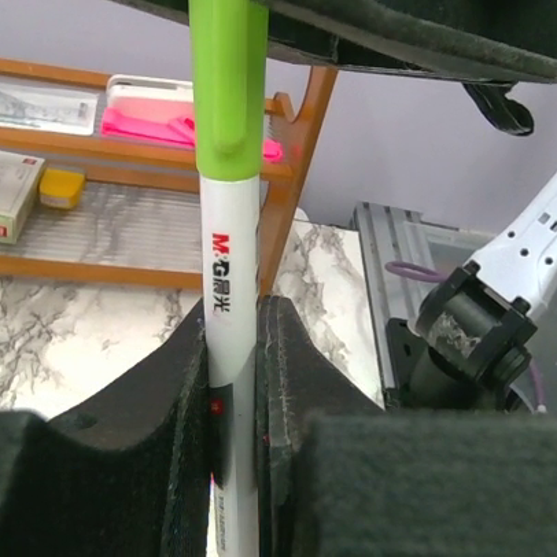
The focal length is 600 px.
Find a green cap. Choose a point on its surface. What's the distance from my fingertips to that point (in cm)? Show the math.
Where the fingertips would meet: pixel (242, 309), depth ≈ 14.9 cm
Green cap: pixel (228, 18), depth ≈ 8.3 cm
Ahead = object depth − fingertip depth = 8.3 − 14.9 = -6.6 cm
Right of the fingertips ≈ 0.1 cm
Down from the fingertips ≈ -4.9 cm
Total distance = √(ahead² + right² + down²) = √((-6.6)² + 0.1² + (-4.9)²) = 8.2 cm
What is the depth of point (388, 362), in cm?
58.0
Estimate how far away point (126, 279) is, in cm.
57.3
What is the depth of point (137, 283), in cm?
57.6
